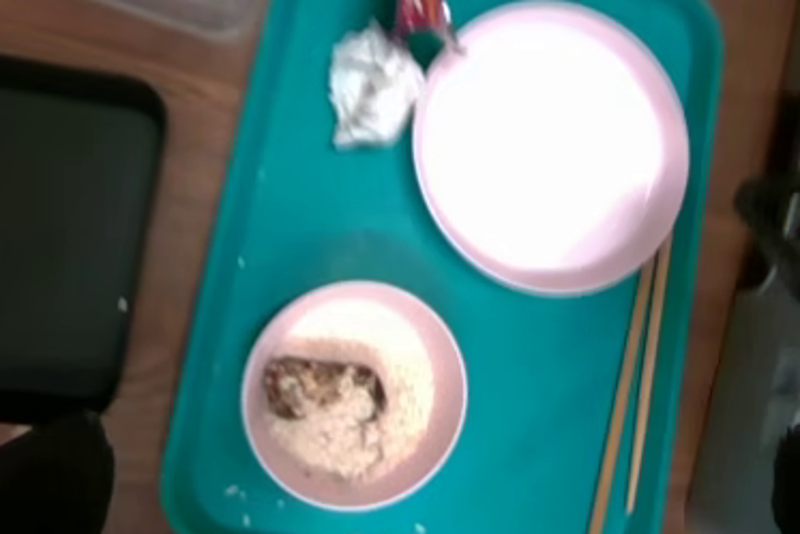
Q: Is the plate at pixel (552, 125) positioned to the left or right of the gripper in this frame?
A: right
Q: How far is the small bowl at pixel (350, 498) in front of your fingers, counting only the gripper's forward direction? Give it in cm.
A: Still 19.8 centimetres.
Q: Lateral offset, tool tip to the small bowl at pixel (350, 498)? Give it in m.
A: I'd say 0.052 metres left.
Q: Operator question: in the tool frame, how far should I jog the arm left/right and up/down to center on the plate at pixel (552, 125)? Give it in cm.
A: The gripper should go 7.0 centimetres right and 8.5 centimetres down.
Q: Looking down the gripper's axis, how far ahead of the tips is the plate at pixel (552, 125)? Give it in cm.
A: 36.7 centimetres ahead.
